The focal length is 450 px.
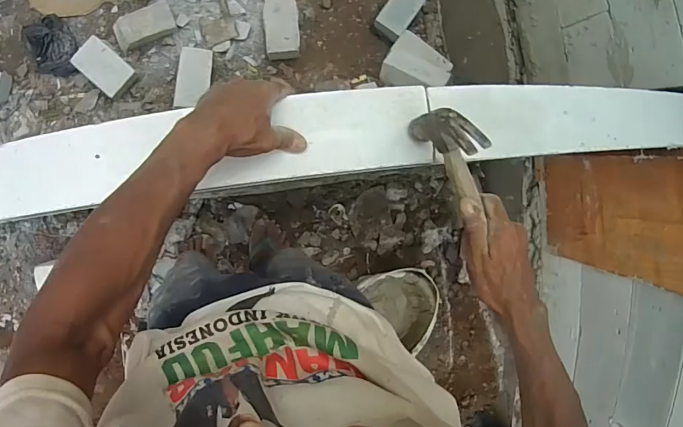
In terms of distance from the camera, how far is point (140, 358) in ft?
1.27

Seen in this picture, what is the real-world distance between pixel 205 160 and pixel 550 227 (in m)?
1.13

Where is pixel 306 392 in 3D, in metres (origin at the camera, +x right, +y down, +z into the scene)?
(-0.025, 0.139, 0.330)

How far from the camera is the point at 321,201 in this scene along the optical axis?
139.2 centimetres

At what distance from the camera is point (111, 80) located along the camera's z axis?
120.6 centimetres

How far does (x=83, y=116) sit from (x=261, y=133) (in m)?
1.16

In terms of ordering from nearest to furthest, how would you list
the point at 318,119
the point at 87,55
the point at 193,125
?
the point at 193,125
the point at 318,119
the point at 87,55

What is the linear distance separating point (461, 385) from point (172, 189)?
1.37 m

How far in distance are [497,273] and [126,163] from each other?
0.44m

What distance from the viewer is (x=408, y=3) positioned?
1.40m

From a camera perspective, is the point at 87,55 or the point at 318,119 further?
the point at 87,55

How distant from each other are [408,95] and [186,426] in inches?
17.62

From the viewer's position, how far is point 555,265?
1.22 m

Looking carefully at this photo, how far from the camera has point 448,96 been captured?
0.56m

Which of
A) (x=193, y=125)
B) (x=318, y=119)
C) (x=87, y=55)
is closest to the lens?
(x=193, y=125)

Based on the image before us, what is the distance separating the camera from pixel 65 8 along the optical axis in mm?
1212

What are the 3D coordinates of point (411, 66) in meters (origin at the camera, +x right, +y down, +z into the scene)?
(0.226, -0.451, 1.326)

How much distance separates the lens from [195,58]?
4.183 ft

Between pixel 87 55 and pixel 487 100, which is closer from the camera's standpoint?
pixel 487 100

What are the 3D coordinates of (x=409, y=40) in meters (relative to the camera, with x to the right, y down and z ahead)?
(0.236, -0.562, 1.388)

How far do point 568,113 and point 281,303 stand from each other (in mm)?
501

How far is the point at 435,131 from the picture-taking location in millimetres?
482
